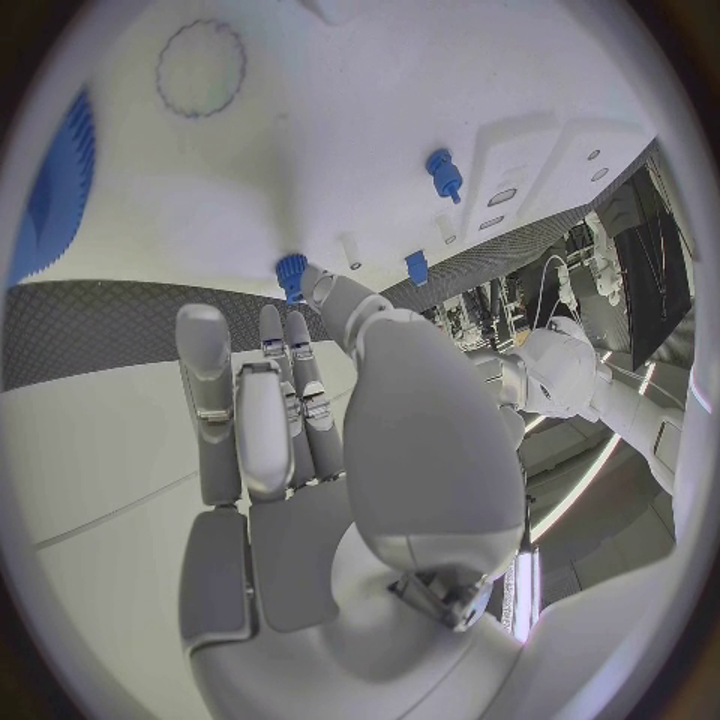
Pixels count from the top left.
**Question:** Checking: how far is the surface at (359, 237) from my camera right now?
[1] 110.7cm
[2] 54.4cm
[3] 26.7cm
[4] 13.1cm
**Answer:** [4] 13.1cm

**Question:** Quick one: depth of the surface at (240, 293)?
[1] 30.7cm
[2] 14.7cm
[3] 135.2cm
[4] 64.5cm
**Answer:** [2] 14.7cm

**Question:** What's the depth to the surface at (399, 173)?
[1] 5.4cm
[2] 8.4cm
[3] 13.0cm
**Answer:** [2] 8.4cm

**Question:** whats closer to the camera the surface at (488, 252) or the surface at (404, 137)
[1] the surface at (488, 252)
[2] the surface at (404, 137)
**Answer:** [2] the surface at (404, 137)

**Question:** What distance separates the surface at (240, 293) from the surface at (438, 197)?
[1] 7.1cm
[2] 15.6cm
**Answer:** [2] 15.6cm

**Question:** Which is nearest the camera out of the surface at (438, 197) and the surface at (440, 186)?
[1] the surface at (440, 186)
[2] the surface at (438, 197)
**Answer:** [1] the surface at (440, 186)

**Question:** Measure how far the surface at (404, 137) and the surface at (359, 237) are from each other.
[1] 1.6cm
[2] 3.3cm
[3] 0.7cm
[4] 7.0cm
**Answer:** [4] 7.0cm

